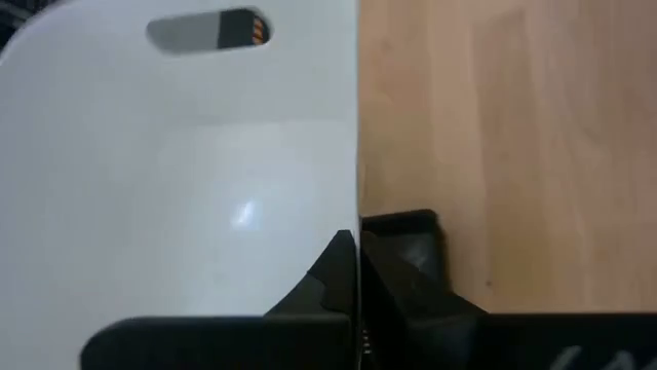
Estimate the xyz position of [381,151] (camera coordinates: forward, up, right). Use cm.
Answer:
(39.9, 4.3, 6.0)

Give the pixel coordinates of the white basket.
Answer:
(351, 195)

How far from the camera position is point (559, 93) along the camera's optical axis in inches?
11.26

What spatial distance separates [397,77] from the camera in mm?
397

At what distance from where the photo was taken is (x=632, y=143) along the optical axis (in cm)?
25.1

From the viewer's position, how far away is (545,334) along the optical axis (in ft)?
0.116

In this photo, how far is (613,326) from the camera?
0.035 m

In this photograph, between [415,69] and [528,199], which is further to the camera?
[415,69]

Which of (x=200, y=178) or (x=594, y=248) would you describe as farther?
(x=594, y=248)

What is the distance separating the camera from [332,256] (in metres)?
0.082

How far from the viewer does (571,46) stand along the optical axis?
0.285 meters

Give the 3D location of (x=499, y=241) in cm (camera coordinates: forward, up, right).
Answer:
(30.3, -4.9, 15.4)

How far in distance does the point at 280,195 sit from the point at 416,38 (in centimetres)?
28.7

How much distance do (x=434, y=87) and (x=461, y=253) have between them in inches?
7.02

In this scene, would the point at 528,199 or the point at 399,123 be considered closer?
the point at 528,199

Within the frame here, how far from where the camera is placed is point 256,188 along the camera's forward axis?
20.8 centimetres

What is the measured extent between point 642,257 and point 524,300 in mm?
88

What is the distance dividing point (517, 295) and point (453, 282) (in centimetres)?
5.7
